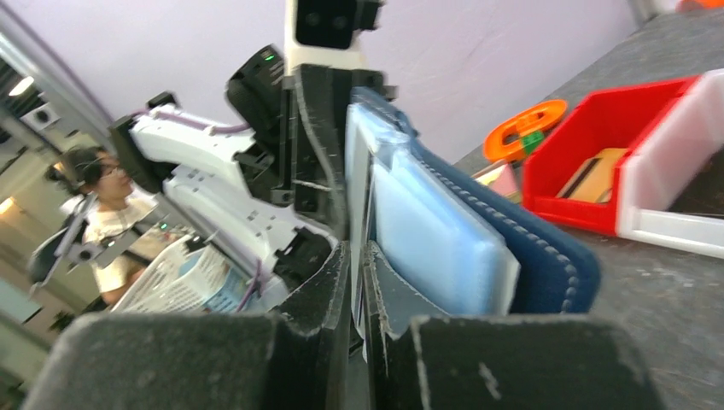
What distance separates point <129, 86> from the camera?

The distance from the camera to point <129, 86> is 28.6 inches.

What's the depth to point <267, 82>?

Looking through the camera, point <267, 82> is about 12.2 inches away.

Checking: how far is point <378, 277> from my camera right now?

In this image, the depth of point <378, 277> is roughly 4.0 inches.

